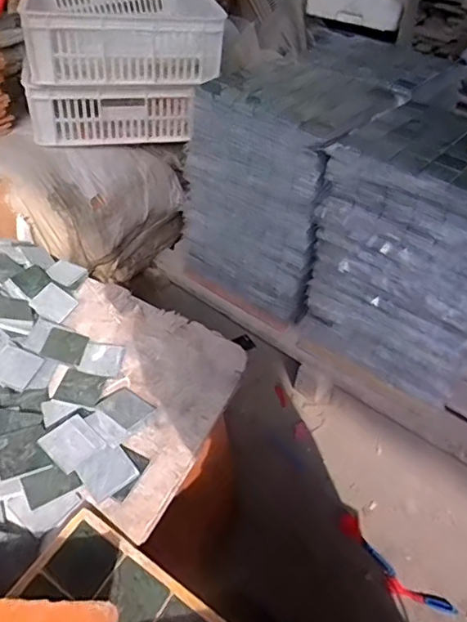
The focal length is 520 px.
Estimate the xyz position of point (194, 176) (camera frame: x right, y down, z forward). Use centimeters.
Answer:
(-9.0, -30.9, 114.9)

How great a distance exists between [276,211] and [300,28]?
1193 mm

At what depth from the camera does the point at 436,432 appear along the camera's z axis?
3.614 ft

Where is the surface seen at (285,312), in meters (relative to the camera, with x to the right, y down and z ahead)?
(0.121, 0.001, 1.218)

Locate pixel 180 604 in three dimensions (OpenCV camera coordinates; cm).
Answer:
(-4.6, 25.1, 47.4)

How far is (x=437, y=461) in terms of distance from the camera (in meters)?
1.12

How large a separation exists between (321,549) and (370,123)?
0.80 metres

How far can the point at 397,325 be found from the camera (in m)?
1.03

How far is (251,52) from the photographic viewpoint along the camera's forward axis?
5.384 feet

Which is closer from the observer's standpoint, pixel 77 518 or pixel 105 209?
pixel 77 518

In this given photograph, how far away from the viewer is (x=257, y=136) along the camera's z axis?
97.9cm

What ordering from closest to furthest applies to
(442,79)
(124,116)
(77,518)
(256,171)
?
(77,518)
(256,171)
(124,116)
(442,79)

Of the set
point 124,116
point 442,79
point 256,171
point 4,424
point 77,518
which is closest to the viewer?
point 77,518

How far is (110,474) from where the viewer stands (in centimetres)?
54.0

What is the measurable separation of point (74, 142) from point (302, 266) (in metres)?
0.61

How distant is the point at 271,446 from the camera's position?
3.612 ft

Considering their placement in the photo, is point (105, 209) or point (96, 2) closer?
point (105, 209)

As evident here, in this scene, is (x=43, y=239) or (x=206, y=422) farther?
(x=43, y=239)

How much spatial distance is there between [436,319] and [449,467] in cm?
35.1

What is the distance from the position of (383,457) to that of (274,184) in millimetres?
622

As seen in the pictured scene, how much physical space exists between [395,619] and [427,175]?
737 millimetres

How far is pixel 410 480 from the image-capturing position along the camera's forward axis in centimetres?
110.3

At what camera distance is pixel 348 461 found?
1130 millimetres
